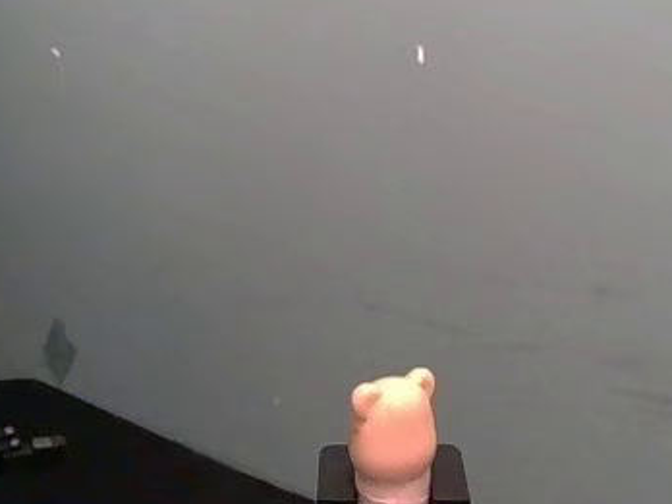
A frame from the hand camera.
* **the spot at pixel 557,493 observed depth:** 50 cm.
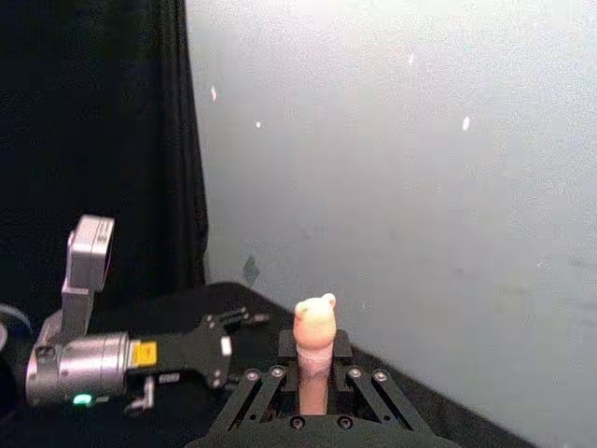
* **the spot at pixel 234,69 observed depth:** 80 cm.
